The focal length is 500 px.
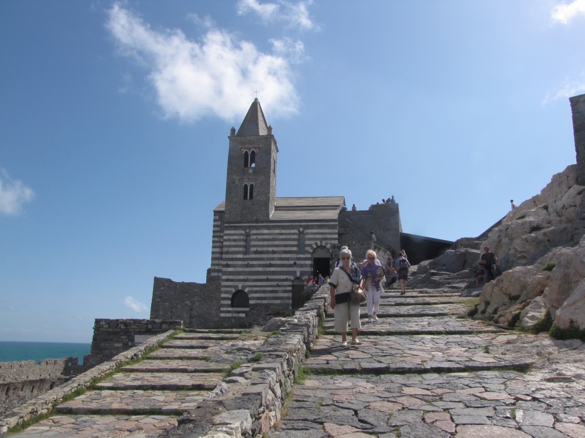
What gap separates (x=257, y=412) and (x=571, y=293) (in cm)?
578

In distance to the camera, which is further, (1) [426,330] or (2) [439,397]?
(1) [426,330]

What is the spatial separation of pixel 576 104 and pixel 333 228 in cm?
1561

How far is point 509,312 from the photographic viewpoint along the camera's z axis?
944 cm

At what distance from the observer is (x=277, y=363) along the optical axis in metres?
5.68

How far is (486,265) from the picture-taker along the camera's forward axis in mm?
14497

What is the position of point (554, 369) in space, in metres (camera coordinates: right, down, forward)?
(3.27, 1.88, 6.17)

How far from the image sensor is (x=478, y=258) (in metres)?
19.3

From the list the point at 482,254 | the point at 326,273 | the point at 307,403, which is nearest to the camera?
the point at 307,403

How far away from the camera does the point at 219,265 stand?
30.6m

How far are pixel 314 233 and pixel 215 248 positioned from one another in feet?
20.8

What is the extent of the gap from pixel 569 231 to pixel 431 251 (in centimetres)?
1590

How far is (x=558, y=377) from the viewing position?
5819 mm

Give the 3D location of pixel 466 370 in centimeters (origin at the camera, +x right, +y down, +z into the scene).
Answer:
(231, 202, 659)

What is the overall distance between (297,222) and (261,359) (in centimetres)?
2424

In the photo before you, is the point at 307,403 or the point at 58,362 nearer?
the point at 307,403

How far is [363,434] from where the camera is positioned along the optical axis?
446cm

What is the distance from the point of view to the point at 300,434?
452cm

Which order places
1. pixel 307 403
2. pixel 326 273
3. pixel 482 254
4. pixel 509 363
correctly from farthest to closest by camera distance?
pixel 326 273, pixel 482 254, pixel 509 363, pixel 307 403

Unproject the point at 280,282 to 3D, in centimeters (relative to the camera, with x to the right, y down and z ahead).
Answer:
(-73, 378, 2928)

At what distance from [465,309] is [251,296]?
18.9m

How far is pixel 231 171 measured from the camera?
31.8 m
